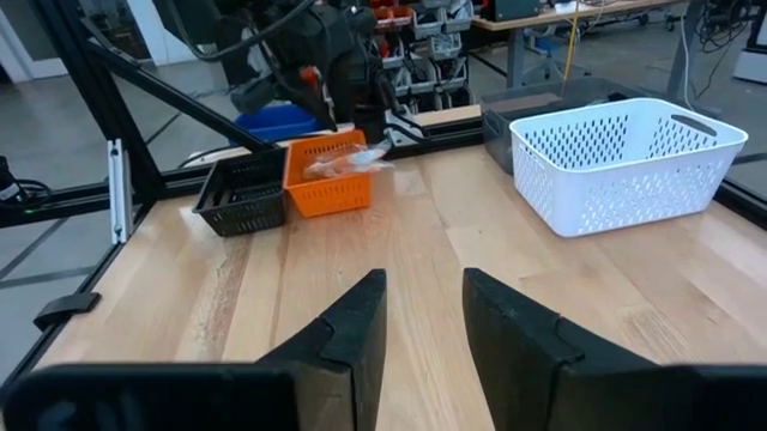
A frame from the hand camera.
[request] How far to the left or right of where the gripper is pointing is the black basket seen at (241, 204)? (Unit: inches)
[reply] 7.3 inches left
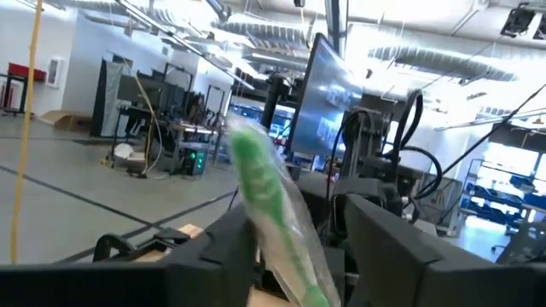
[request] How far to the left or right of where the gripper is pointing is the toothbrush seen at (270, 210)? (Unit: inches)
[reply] 0.5 inches left
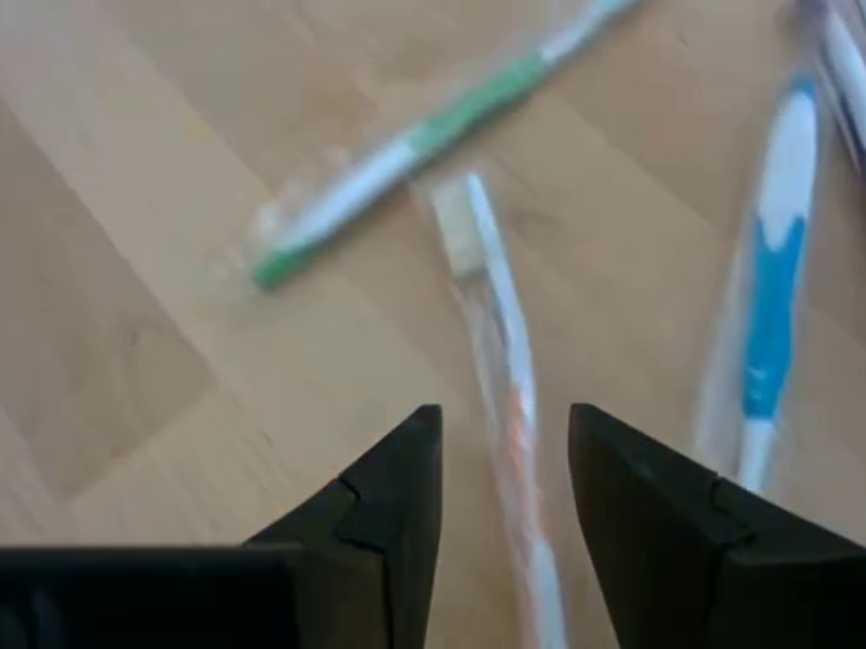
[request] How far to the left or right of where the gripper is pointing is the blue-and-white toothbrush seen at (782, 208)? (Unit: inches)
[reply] 3.4 inches right
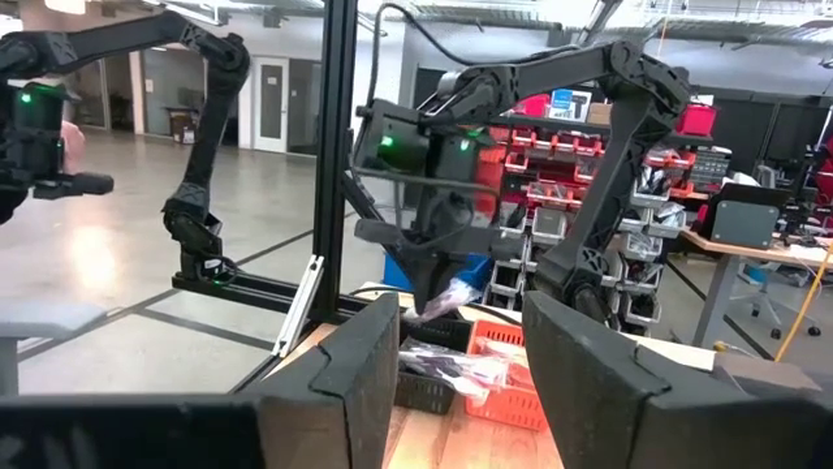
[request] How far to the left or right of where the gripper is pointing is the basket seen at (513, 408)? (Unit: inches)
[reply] 3.6 inches right
